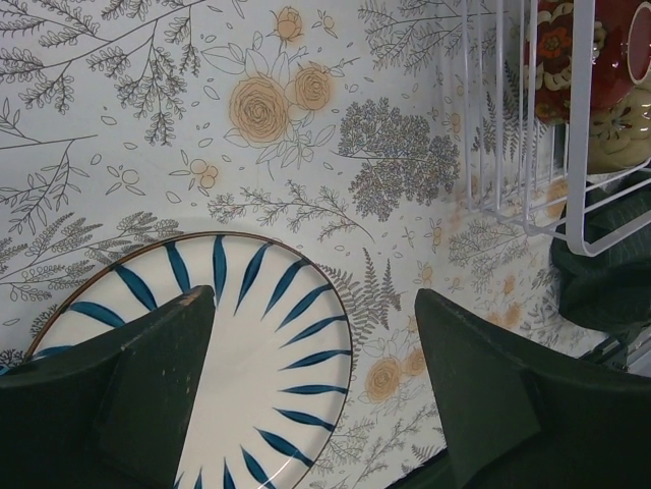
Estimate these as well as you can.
From the surface at [349, 315], how far is the surface at [540, 167]? In mm, please. Reply in plain English. Answer: Straight line: 273 mm.
How far away does the dish rack at [578, 132] sit from the point where this was shot? In mm, please. Reply in plain English. Answer: Its depth is about 231 mm.
Give the depth of the surface at [540, 167] relative to the camera. In mm, please. Reply in plain English. Answer: Estimated at 417 mm.
The surface at [349, 315] closer than 400 mm to the lens? Return a boolean. Answer: true
